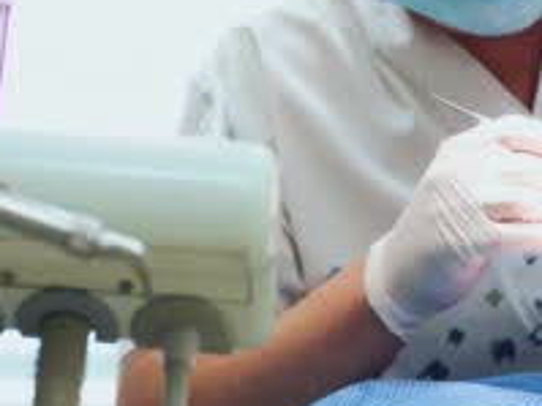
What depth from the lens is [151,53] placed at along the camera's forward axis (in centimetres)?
297

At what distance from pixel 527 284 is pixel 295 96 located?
28 centimetres

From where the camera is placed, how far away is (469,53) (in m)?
1.81

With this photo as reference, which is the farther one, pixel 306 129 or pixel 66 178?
pixel 306 129

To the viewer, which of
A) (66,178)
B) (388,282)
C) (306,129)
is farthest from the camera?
(306,129)

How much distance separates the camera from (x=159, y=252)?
998 mm

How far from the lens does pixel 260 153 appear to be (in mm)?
1019

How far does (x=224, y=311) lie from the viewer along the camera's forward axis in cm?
104

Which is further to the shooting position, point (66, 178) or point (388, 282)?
point (388, 282)

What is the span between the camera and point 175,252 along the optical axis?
3.28ft

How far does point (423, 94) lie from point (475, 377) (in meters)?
0.28

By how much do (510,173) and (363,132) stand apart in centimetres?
37

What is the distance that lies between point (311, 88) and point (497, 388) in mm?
450

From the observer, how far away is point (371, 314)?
4.96 feet

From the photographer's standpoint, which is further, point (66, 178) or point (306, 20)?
point (306, 20)

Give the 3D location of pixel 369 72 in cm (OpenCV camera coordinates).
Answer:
(9, -12, 182)

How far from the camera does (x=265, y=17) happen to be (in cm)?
185

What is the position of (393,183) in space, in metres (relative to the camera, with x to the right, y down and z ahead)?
(0.11, -0.02, 1.79)

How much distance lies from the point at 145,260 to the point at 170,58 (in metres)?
2.02

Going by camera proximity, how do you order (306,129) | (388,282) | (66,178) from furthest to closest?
(306,129) > (388,282) > (66,178)

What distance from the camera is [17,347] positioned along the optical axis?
2.88 m

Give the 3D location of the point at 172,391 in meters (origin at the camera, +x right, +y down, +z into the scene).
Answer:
(-0.05, 0.10, 1.06)

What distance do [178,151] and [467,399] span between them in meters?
0.47
